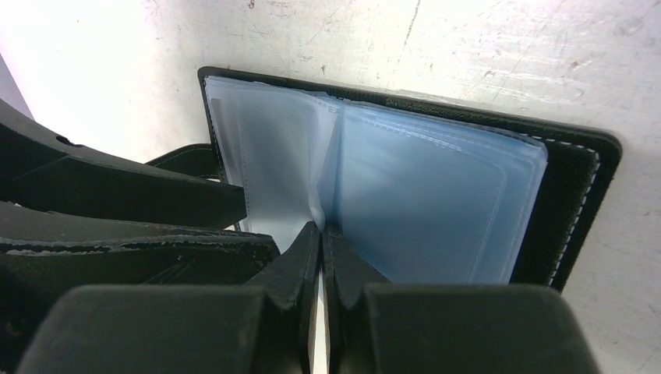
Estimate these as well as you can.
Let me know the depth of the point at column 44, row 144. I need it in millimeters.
123 millimeters
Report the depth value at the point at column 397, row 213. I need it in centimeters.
11.6 centimeters
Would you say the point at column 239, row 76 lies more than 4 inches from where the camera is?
Yes
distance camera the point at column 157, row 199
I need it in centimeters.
14.8 centimeters
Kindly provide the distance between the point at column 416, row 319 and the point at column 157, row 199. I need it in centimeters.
14.3 centimeters
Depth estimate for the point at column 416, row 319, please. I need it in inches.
1.2 inches
